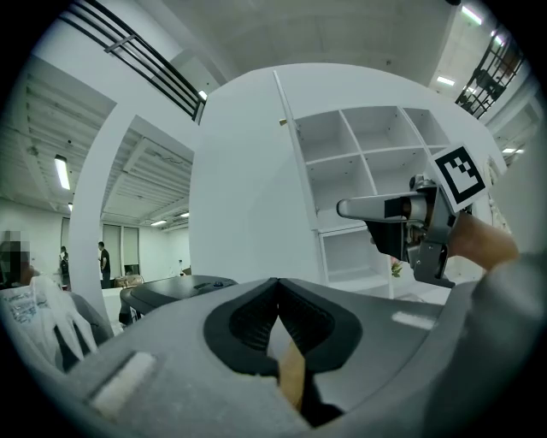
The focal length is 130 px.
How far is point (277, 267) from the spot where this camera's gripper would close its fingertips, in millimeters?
721

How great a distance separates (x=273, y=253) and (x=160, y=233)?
6239mm

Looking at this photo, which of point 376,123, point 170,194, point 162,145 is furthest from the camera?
point 170,194

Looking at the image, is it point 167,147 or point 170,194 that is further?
point 170,194

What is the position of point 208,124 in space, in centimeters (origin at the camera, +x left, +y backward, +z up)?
(82.3, -129.7, 115.2)

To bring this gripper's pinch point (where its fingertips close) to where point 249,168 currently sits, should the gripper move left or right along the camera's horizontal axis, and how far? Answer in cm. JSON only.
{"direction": "left", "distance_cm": 19.7}

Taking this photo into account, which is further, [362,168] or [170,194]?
[170,194]

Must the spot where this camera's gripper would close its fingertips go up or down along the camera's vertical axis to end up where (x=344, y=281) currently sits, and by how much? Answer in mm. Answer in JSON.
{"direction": "down", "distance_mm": 256}

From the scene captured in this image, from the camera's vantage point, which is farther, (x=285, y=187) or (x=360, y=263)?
(x=285, y=187)

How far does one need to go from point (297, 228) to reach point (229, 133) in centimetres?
112.1

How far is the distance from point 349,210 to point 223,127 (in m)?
1.525

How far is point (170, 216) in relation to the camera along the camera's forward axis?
3598mm

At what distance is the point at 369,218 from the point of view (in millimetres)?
133

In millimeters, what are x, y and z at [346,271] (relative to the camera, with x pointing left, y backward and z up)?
(-409, -644, -310)

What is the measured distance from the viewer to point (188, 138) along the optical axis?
1180 mm

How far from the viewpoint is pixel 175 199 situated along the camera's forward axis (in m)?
2.742

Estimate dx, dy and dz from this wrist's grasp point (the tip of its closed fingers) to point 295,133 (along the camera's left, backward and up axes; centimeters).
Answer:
(-4.5, -18.0, 26.6)

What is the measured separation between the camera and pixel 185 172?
1.885 m

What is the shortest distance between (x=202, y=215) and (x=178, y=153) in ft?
2.902

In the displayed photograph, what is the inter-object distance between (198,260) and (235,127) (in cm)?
130.2

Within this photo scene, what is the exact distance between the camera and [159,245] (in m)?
4.395

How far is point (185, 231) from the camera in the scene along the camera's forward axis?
4.530 metres

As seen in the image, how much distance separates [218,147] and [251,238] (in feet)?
3.167

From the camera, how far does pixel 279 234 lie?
0.807m

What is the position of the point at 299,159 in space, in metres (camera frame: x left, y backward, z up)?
(-0.057, -0.276, 0.131)

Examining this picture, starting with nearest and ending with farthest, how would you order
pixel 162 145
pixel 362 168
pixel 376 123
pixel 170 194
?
1. pixel 362 168
2. pixel 376 123
3. pixel 162 145
4. pixel 170 194

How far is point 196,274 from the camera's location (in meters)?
1.015
